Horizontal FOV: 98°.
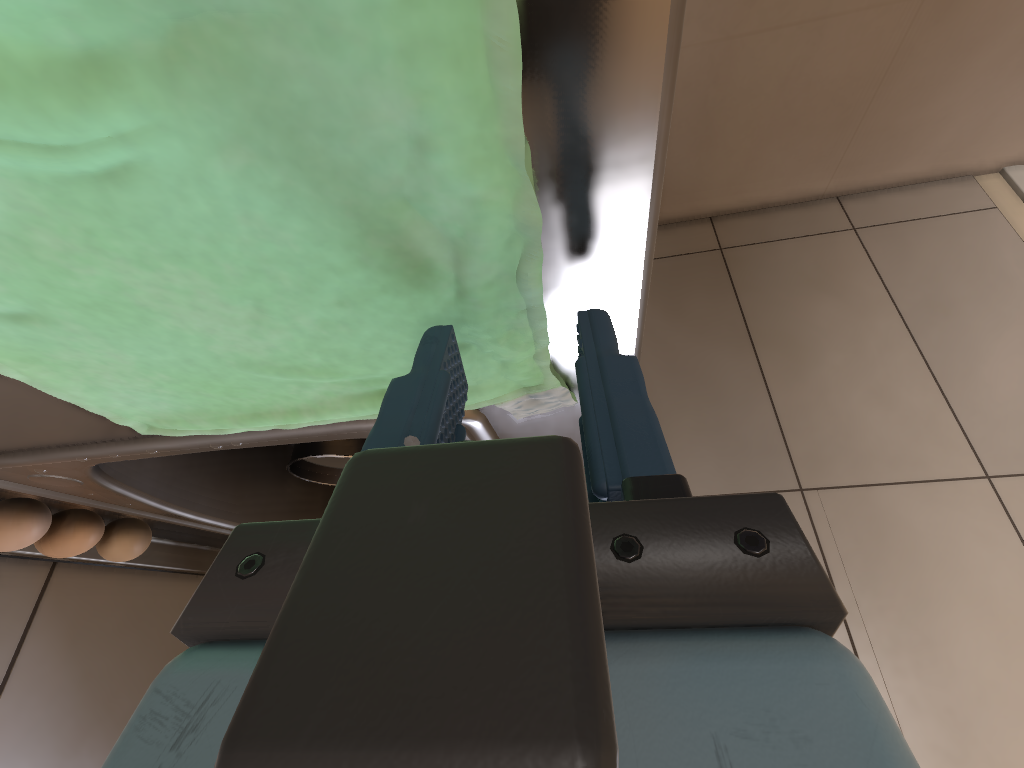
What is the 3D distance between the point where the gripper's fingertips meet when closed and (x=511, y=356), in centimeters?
3.1

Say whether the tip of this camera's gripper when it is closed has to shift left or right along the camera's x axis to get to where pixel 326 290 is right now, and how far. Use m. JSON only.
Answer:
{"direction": "left", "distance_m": 0.066}

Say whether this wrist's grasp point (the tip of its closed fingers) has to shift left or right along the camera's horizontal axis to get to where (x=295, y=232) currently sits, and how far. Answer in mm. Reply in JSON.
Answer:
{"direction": "left", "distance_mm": 66}

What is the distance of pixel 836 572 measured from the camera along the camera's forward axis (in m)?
0.75

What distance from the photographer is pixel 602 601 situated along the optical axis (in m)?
0.06

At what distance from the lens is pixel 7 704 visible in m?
0.44

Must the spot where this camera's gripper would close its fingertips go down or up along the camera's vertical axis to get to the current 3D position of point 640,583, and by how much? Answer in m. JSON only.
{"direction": "down", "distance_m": 0.040}

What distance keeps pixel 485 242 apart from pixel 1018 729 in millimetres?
1022

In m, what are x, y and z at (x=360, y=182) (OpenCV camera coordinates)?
(-0.039, -0.052, 0.115)

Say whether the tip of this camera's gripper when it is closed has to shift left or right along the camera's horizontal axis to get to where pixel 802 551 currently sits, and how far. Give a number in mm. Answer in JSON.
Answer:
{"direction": "right", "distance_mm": 38}

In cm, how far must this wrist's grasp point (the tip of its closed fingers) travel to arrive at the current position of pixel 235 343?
11.6

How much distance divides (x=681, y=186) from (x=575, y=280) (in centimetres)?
107.7

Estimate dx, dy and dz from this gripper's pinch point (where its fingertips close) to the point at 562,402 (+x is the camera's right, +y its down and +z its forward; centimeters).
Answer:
(2.4, 2.1, 7.2)

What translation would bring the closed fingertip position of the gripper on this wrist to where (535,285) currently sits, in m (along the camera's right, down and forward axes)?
(0.005, -0.021, -0.011)

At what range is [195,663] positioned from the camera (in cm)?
6.1

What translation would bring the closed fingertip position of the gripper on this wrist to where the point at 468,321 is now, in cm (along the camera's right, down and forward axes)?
(-1.9, -1.2, 0.8)

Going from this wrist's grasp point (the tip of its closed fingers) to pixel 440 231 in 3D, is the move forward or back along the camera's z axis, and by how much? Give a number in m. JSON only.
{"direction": "back", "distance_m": 0.027}

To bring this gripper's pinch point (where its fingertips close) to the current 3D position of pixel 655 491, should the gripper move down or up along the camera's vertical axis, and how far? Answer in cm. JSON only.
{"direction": "down", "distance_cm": 3.2}

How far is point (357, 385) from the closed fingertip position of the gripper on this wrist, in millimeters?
97

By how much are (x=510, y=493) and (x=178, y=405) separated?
24.7 centimetres
